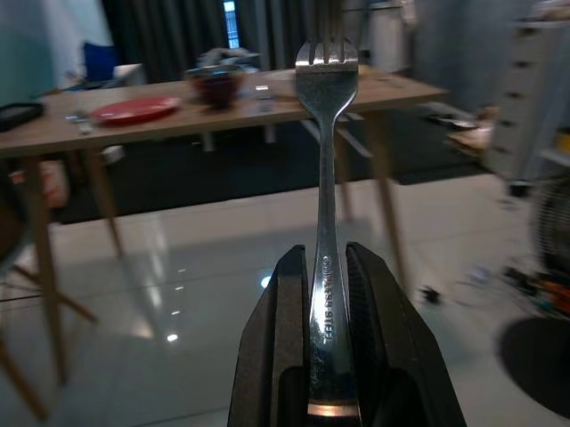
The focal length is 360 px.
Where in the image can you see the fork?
[325,178]

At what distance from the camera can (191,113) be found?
2.795 ft

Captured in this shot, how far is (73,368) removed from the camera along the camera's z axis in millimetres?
1048

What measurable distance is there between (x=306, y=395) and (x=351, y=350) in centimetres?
1.4

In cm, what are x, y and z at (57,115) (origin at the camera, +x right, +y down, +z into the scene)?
(-58.3, -24.6, 93.7)

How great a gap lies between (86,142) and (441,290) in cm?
111.2

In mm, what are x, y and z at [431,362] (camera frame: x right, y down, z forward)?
(27, 28, 68)

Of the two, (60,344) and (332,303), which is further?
(60,344)

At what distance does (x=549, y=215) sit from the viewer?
826 millimetres

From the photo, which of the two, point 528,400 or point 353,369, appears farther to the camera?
point 528,400

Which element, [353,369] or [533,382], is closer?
[353,369]

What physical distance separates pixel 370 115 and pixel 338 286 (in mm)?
886

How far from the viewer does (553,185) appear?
84.4cm

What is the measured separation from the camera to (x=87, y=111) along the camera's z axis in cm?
95.0

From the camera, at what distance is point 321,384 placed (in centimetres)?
7.7

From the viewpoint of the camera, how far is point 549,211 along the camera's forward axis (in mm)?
827

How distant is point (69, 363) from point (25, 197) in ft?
1.708

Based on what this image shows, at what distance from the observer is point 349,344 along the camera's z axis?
81 millimetres
